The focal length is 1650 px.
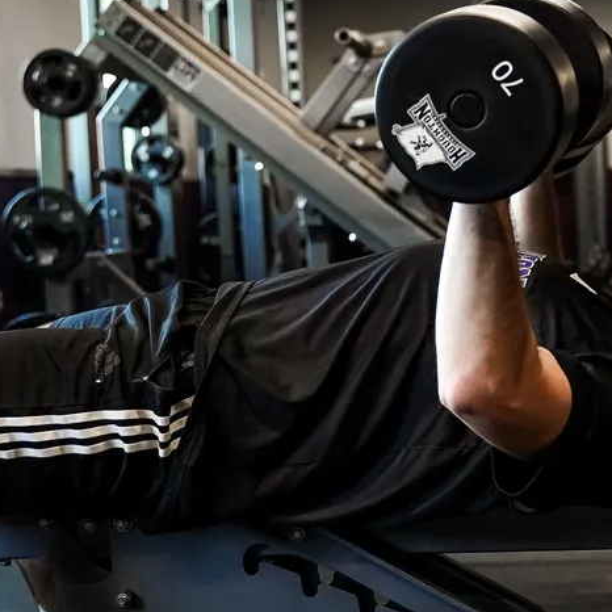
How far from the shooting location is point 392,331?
1.84 m

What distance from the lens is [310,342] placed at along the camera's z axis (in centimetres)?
186

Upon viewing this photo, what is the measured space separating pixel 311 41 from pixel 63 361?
10722mm

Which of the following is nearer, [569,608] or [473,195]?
[473,195]

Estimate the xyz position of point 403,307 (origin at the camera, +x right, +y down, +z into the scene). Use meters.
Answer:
(0.11, 0.00, 1.85)

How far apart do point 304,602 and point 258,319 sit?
1.08ft

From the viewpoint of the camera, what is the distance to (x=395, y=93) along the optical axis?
4.98 ft

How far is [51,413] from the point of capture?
1.83 m

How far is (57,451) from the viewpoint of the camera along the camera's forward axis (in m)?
1.83

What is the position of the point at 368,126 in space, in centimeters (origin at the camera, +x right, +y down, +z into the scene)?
(28, -80, 738)

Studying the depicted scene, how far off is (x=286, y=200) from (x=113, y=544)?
679 centimetres

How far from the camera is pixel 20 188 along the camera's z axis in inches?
297

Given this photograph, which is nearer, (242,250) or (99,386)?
(99,386)

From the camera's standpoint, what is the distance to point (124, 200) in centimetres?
691

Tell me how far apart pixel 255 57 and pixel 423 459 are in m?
5.41

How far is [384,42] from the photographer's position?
6.07m

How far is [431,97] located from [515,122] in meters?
0.09

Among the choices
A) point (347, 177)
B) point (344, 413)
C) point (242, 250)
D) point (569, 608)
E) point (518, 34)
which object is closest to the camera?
point (518, 34)

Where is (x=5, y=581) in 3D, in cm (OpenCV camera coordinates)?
(-66, 61, 364)

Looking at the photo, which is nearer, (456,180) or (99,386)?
(456,180)

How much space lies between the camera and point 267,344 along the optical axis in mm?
1878

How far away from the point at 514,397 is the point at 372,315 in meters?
0.32

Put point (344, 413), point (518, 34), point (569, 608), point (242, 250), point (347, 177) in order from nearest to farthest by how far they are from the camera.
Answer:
point (518, 34) → point (344, 413) → point (569, 608) → point (347, 177) → point (242, 250)
